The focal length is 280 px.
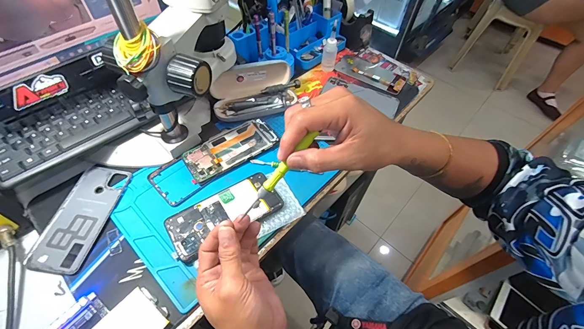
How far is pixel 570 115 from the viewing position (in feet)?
2.134

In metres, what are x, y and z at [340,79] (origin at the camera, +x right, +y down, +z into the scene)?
(0.108, -0.190, 0.631)

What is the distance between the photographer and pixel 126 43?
0.340 metres

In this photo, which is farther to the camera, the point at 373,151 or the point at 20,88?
the point at 20,88

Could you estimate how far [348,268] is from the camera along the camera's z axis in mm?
540

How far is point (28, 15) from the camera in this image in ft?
1.164

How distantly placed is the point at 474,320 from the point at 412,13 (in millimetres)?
1667

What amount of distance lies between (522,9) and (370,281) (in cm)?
191.7

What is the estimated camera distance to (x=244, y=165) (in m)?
0.473

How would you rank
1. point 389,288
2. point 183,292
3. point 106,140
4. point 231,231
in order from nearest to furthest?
point 231,231 < point 183,292 < point 106,140 < point 389,288

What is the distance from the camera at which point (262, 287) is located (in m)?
0.317

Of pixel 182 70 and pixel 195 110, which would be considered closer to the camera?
pixel 182 70

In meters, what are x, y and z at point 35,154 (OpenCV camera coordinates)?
(-0.367, -0.015, 0.404)

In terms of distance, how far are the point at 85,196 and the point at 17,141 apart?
0.393 feet

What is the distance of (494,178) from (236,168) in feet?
1.191

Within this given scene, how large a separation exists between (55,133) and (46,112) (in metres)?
0.049

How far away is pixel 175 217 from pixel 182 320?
0.134 metres

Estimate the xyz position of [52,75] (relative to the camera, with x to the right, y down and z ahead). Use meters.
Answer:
(-0.344, -0.128, 0.406)

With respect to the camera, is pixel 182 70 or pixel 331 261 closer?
pixel 182 70

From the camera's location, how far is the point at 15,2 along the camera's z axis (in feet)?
1.118

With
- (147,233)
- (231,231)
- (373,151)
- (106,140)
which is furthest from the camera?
(106,140)

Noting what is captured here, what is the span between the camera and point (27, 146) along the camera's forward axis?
408 mm

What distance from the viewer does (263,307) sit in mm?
278
